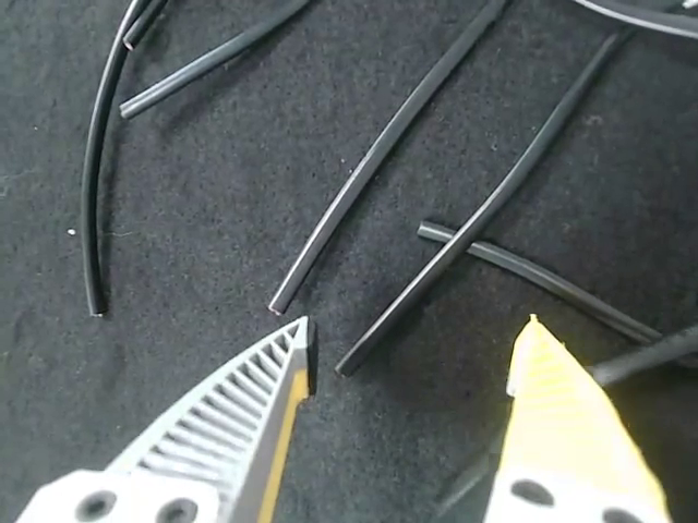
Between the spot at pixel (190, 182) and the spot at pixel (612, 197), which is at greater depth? The spot at pixel (190, 182).
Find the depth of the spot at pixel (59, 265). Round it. 17 cm.
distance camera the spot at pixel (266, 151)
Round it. 15 cm.
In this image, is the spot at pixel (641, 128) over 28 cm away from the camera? Nope.
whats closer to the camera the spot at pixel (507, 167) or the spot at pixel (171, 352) The spot at pixel (507, 167).
